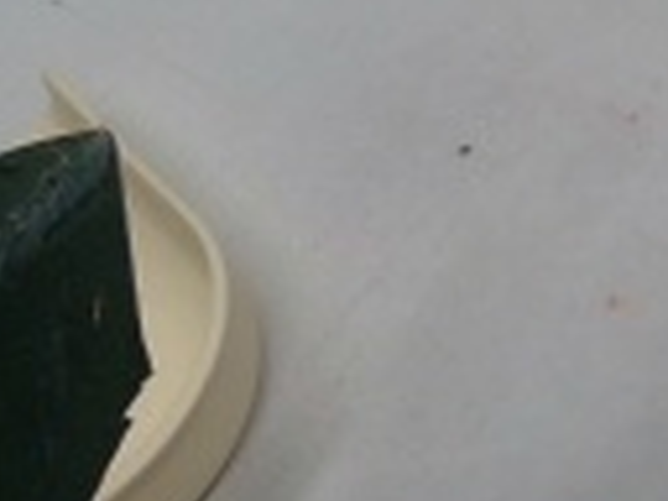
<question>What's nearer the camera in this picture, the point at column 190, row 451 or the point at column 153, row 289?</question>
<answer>The point at column 190, row 451.</answer>
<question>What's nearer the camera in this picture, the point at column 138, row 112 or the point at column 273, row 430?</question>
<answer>The point at column 273, row 430.</answer>
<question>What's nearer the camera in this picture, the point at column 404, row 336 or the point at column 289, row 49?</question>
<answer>The point at column 404, row 336.</answer>
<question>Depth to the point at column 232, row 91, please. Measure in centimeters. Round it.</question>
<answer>23 centimetres.</answer>
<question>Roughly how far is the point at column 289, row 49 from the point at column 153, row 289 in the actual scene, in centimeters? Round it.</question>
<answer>6 centimetres.</answer>
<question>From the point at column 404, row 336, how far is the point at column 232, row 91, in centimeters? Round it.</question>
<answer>8 centimetres.</answer>
